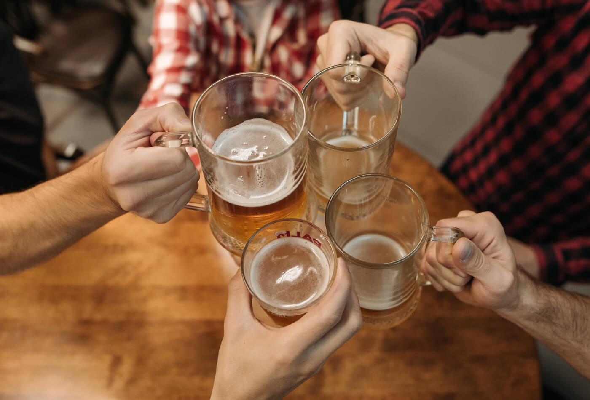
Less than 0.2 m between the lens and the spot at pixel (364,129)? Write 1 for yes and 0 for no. 0
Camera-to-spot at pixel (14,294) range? 0.663 m.
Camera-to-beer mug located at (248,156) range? 0.484 m.
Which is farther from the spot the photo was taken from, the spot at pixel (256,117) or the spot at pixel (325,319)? The spot at pixel (256,117).
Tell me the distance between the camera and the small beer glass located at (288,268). 0.490 m.
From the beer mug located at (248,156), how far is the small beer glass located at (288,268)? 0.092 m.
